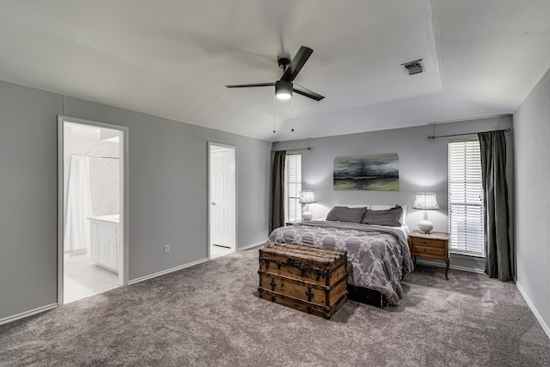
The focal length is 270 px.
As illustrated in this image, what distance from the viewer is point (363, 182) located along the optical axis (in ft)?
17.1

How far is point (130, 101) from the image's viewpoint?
3.54m

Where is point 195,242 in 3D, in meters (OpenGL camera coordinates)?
(-1.37, -1.01, -4.64)

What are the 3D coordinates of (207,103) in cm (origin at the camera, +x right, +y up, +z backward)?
(-102, 123, -412)

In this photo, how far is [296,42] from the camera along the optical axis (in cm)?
247

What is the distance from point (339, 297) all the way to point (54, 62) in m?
3.77

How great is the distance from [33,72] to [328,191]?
4779 mm

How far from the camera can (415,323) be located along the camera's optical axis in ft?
8.82

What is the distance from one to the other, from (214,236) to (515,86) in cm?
556

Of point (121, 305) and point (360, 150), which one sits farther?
point (360, 150)

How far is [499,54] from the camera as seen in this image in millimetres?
2412

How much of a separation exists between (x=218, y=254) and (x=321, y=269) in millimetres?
2969

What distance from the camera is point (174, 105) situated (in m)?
3.92

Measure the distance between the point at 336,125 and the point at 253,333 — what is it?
155 inches

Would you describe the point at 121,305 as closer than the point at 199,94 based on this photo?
Yes

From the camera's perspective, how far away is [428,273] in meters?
4.17

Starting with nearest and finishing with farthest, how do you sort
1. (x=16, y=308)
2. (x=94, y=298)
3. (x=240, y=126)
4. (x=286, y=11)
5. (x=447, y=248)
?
(x=286, y=11) < (x=16, y=308) < (x=94, y=298) < (x=447, y=248) < (x=240, y=126)

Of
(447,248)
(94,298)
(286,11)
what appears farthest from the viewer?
(447,248)

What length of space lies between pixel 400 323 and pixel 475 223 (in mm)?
2571

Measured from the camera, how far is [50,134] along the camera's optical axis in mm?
2978

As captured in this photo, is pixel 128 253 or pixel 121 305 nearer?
pixel 121 305

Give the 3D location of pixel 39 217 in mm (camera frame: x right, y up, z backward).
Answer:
(-2540, -371, -2912)

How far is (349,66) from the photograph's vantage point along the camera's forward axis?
2.99m
